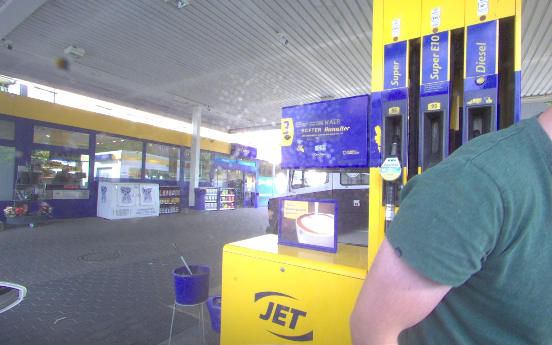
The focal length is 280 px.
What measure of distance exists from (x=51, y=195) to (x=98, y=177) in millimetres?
1456

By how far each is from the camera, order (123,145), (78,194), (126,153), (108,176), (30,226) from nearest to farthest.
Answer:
1. (30,226)
2. (78,194)
3. (108,176)
4. (123,145)
5. (126,153)

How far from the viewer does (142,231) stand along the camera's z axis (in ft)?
26.6

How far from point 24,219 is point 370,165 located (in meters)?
9.27

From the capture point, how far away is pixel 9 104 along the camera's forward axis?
7.86m

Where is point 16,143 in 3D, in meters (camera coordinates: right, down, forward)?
(-7.43, -0.93, 8.06)

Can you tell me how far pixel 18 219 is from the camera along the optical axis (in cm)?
720

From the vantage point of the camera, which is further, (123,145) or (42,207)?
(123,145)

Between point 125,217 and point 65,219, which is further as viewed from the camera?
point 125,217

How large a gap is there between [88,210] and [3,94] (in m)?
3.93

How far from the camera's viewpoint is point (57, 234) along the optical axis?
22.5 ft

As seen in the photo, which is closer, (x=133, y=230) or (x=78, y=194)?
(x=133, y=230)

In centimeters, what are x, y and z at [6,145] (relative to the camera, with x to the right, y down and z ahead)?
(-756, -86, 792)

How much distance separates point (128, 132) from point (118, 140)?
1406 millimetres

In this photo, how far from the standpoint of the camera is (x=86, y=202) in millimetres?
9587

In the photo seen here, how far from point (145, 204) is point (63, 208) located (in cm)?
241

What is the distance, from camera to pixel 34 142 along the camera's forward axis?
8.40 meters

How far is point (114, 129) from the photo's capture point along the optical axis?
1023cm

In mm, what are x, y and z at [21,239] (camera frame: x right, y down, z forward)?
(-5602, 1311, 6209)

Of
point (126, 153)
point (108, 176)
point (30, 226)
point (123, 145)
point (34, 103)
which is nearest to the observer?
point (30, 226)

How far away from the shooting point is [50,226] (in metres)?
7.55

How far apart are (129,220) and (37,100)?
432cm

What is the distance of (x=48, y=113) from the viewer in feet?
28.2
